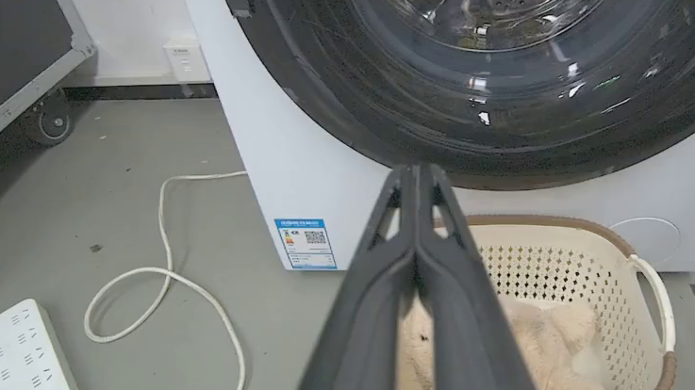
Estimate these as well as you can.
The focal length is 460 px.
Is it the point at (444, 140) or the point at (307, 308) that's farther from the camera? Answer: The point at (307, 308) is further away.
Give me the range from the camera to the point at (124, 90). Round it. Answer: Its depth is about 50 inches.
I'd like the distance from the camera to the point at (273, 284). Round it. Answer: I'd estimate 30 inches.
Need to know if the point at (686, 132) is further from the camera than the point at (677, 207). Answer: No
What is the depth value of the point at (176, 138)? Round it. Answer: Maybe 44 inches.
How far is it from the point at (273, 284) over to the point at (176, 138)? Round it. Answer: 21 inches
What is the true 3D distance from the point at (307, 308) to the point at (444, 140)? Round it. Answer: Best guess: 14 inches.
